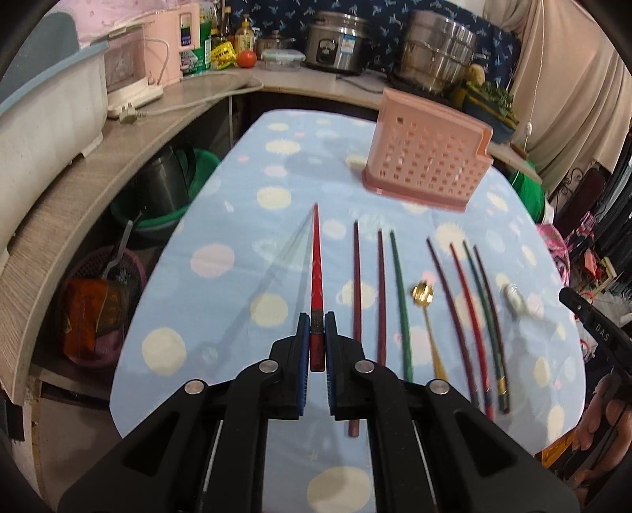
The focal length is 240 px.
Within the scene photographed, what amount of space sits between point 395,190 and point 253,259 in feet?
0.749

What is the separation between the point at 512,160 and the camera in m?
0.593

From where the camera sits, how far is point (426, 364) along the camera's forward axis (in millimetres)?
201

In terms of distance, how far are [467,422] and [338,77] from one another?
91.8 cm

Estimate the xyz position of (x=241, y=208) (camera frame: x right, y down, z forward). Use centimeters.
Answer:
(-9.5, -5.9, 29.0)

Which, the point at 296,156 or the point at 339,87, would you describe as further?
the point at 339,87

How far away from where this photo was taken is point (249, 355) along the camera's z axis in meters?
0.190

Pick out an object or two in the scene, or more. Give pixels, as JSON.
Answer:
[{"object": "red chopstick", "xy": [316, 272]}]

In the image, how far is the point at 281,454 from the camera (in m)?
0.142

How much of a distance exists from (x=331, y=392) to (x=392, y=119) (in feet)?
0.972

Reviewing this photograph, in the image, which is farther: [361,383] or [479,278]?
[479,278]

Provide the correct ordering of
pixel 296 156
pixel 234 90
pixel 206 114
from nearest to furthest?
pixel 296 156 → pixel 234 90 → pixel 206 114

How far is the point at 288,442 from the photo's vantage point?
149 millimetres

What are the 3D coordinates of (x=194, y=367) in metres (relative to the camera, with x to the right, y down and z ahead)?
(-0.105, 0.096, 0.174)

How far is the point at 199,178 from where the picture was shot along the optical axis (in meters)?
0.640

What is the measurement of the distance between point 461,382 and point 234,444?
0.239 metres

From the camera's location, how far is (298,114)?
50.6 cm

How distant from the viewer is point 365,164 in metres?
0.392
